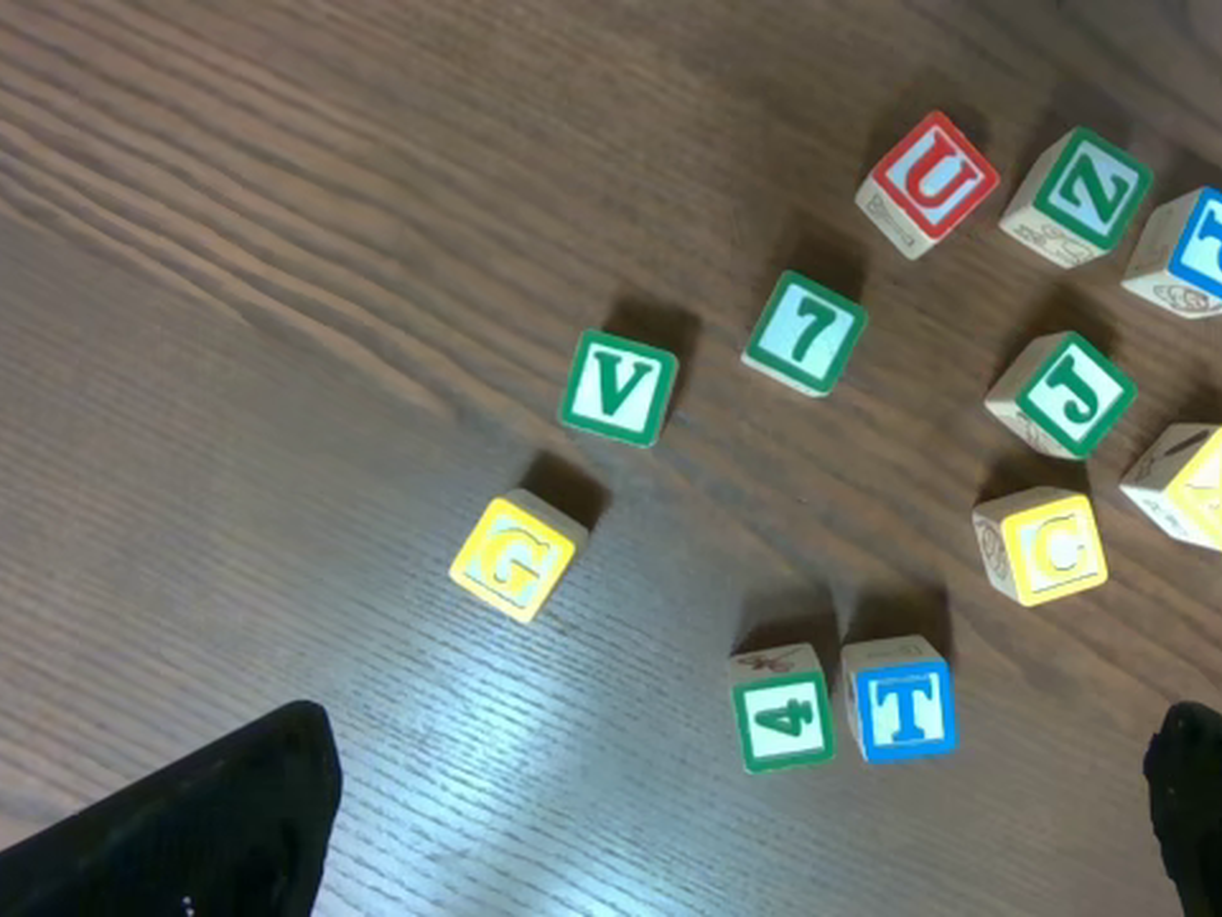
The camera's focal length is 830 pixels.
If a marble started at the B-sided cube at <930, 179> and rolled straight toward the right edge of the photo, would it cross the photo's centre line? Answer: no
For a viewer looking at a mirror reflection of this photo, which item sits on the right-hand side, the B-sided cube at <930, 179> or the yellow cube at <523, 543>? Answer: the yellow cube
